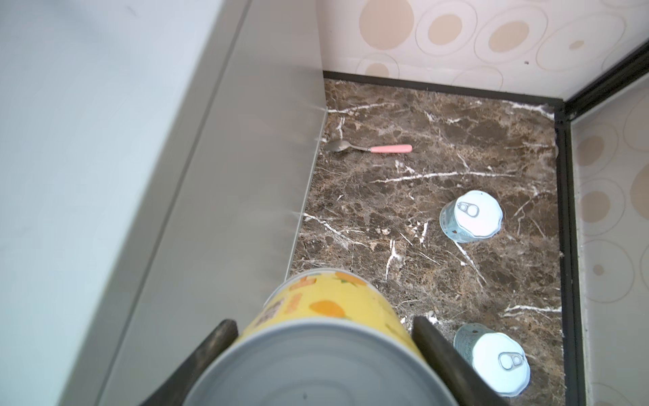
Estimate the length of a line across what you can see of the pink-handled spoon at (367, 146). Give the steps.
Actual span: about 17.8 cm
Edges: (326, 145), (412, 148)
Apparent span = sqrt((412 - 326)^2 + (148 - 145)^2) = 86 px
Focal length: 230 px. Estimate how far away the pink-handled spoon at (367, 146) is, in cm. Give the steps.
Depth = focal length * actual span / apparent span = 230 * 17.8 / 86 = 47.6 cm
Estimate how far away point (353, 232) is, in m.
0.445
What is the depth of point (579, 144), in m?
0.488
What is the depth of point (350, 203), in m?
0.460
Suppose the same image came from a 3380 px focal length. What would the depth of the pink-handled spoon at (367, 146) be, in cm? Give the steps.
Depth = focal length * actual span / apparent span = 3380 * 17.8 / 86 = 699.6 cm
